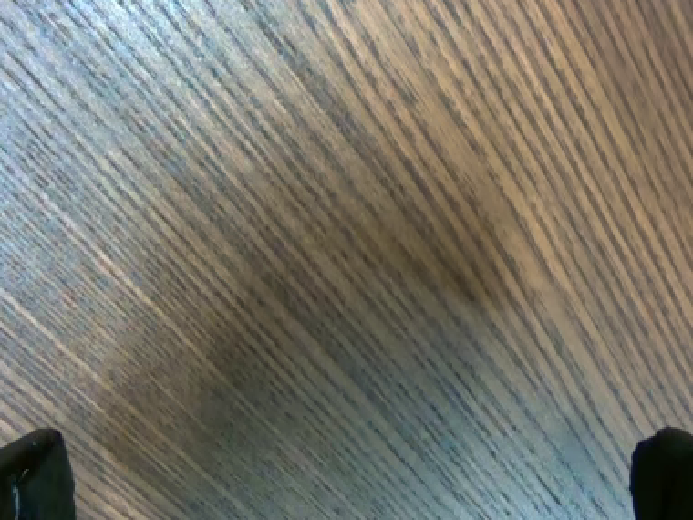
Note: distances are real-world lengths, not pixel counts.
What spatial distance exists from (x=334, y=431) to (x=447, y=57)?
73mm

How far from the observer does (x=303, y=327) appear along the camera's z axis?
0.362 ft

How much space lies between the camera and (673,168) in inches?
4.45

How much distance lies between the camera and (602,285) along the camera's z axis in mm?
117

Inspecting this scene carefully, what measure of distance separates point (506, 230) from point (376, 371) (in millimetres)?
36

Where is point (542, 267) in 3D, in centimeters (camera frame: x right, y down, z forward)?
(3.8, 0.1, 11.4)

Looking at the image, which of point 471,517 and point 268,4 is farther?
point 471,517

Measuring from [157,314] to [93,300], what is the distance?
0.011 metres

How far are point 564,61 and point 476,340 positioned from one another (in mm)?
55

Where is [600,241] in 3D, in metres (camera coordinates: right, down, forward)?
(0.050, -0.004, 0.115)

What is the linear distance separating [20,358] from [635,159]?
0.118 m

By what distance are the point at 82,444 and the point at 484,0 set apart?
0.350 ft

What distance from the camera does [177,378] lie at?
0.358 ft

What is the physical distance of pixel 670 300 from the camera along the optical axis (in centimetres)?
12.0

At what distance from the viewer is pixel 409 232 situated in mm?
109

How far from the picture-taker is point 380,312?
4.40 inches

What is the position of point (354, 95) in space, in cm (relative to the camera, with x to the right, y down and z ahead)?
(0.1, -2.8, 10.1)

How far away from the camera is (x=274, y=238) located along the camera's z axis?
4.15 inches

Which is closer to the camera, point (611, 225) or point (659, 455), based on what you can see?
point (659, 455)

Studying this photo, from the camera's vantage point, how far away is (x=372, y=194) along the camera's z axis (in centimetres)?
10.6

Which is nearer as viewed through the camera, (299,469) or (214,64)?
(214,64)
